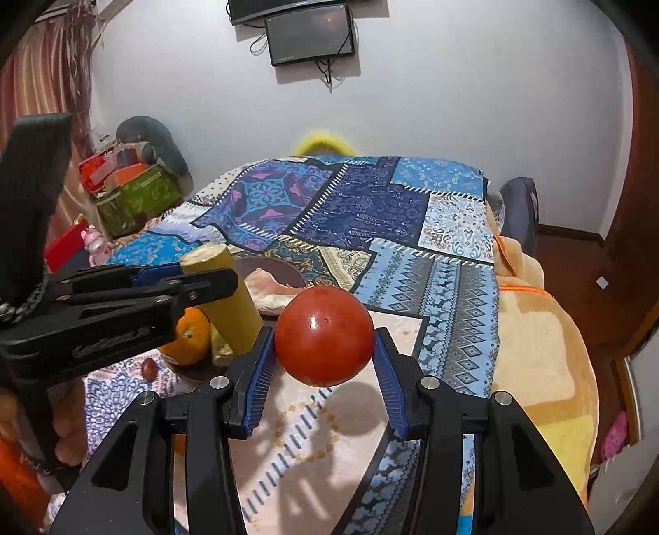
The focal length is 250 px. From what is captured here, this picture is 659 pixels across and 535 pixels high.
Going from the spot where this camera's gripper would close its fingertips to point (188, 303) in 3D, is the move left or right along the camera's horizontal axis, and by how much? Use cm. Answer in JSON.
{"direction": "left", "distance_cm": 6.7}

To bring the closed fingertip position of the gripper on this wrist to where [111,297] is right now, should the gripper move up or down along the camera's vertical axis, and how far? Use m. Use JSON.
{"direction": "up", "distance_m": 0.026}

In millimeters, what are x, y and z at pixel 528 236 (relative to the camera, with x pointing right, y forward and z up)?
(1028, 949, 183)

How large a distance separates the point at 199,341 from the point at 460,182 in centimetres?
49.8

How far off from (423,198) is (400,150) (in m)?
0.90

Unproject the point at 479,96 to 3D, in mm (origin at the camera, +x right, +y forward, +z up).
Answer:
(763, 832, 858)

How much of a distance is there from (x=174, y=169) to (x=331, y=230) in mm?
1408

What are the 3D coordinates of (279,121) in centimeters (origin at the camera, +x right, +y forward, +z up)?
(-22.1, 115.0, 79.0)

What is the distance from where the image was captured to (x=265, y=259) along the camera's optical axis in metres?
0.34

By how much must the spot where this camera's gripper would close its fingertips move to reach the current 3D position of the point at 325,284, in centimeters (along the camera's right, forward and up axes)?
(0.3, 20.1, 2.2)

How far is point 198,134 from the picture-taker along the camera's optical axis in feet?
4.04

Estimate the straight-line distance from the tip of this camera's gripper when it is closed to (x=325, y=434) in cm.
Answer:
11.0

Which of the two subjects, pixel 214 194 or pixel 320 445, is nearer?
pixel 320 445

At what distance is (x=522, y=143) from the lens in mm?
910

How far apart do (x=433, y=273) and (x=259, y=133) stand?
1.27m

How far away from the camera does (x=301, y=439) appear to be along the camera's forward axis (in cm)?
17.9

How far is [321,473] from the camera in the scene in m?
0.15

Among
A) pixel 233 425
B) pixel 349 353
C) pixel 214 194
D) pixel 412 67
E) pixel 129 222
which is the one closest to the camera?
pixel 233 425

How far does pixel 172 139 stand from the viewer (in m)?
1.26

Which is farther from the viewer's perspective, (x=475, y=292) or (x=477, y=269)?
(x=477, y=269)

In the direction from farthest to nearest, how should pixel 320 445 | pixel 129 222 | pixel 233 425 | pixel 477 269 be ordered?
pixel 129 222, pixel 477 269, pixel 320 445, pixel 233 425

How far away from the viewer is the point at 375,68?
0.88m

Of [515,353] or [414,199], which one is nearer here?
[515,353]

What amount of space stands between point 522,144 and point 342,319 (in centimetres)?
151.3

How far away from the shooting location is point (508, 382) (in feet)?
0.59

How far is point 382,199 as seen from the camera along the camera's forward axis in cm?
44.0

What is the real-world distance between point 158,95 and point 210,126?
48.2cm
